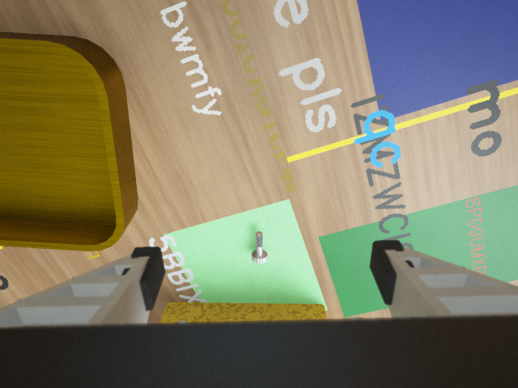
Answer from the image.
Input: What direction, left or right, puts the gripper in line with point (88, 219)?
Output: left
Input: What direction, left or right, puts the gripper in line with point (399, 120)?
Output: right
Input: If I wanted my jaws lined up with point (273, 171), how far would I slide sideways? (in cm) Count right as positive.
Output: 0.5
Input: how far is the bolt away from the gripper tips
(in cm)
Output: 8.8
